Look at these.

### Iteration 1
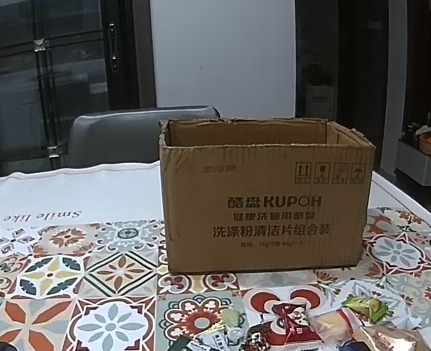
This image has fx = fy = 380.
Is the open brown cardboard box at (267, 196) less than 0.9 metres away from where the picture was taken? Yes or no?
Yes
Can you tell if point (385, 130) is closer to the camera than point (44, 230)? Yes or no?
No
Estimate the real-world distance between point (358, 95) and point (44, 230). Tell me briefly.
Just about 3.282 metres.
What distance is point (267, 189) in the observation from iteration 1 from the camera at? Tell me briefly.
About 0.395 metres from the camera.

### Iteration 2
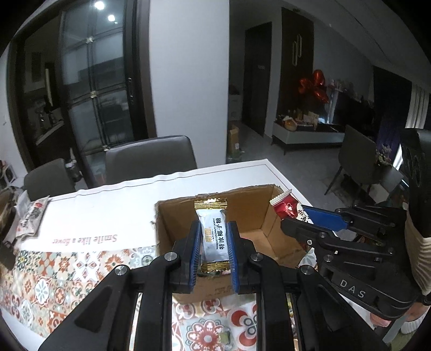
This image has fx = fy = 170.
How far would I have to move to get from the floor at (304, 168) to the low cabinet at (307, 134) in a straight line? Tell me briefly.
It's about 0.552 metres.
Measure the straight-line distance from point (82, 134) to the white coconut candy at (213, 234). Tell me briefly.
Straight line: 1.593 metres.
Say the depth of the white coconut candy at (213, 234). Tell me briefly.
Somewhere near 0.121 metres.

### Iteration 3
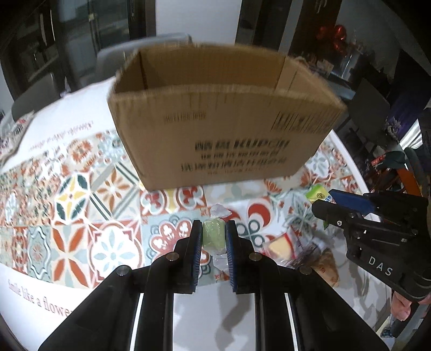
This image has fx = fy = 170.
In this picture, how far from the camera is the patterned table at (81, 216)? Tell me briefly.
0.191 metres.

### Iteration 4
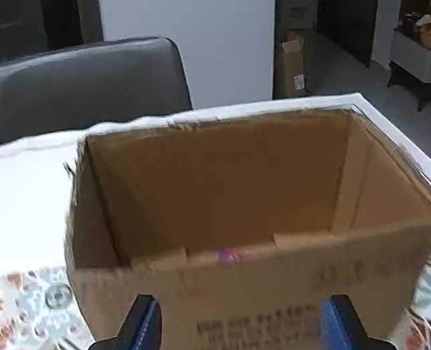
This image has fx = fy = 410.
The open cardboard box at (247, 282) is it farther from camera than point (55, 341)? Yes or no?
No
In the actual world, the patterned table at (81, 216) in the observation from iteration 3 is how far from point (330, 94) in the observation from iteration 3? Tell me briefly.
It comes to 0.382 metres.
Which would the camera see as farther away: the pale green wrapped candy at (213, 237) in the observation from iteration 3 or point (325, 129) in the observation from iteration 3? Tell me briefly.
I think point (325, 129) in the observation from iteration 3.

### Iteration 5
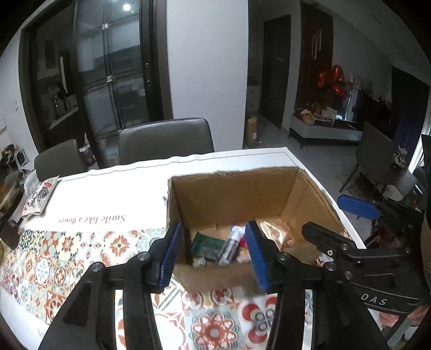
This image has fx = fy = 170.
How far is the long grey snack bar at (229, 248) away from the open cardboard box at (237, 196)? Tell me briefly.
They're about 0.093 metres apart.

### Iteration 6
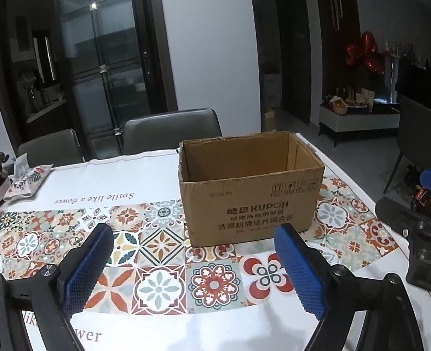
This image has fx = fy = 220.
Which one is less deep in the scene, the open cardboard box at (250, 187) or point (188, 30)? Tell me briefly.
The open cardboard box at (250, 187) is closest.
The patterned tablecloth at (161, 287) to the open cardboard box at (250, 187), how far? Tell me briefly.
roughly 0.217 metres
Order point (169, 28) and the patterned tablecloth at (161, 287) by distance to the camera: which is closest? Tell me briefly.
The patterned tablecloth at (161, 287) is closer.
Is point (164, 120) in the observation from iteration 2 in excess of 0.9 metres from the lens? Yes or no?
Yes
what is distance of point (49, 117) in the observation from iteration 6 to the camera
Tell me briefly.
Close to 1.867 metres.
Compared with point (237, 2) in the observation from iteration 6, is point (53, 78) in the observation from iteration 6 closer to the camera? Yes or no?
No
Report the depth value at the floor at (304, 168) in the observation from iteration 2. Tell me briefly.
Somewhere near 2.015 metres.
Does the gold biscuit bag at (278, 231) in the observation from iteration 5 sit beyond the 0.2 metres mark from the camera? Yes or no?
Yes
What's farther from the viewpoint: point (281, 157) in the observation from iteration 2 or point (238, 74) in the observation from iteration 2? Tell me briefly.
Point (238, 74) in the observation from iteration 2 sits farther back.
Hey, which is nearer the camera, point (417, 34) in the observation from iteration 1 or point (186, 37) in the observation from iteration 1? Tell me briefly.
Point (186, 37) in the observation from iteration 1 sits closer.
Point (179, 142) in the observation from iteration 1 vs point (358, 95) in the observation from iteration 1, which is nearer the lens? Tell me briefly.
That would be point (179, 142) in the observation from iteration 1.
